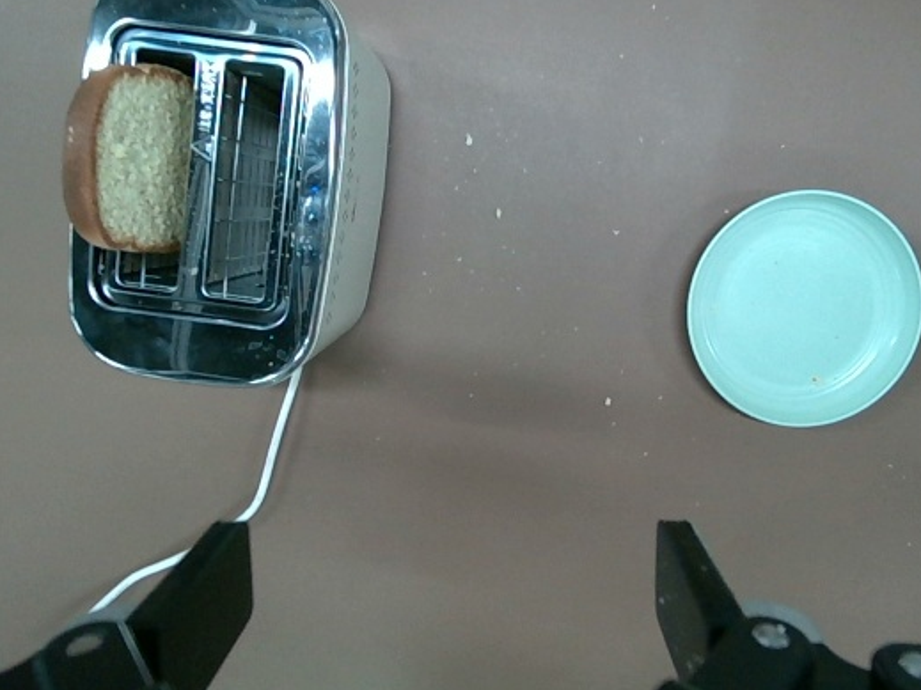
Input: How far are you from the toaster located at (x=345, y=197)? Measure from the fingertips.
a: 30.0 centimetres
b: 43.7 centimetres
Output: a
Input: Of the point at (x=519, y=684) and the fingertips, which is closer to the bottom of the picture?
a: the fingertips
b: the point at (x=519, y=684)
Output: b
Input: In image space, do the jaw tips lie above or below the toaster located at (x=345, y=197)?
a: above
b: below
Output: b
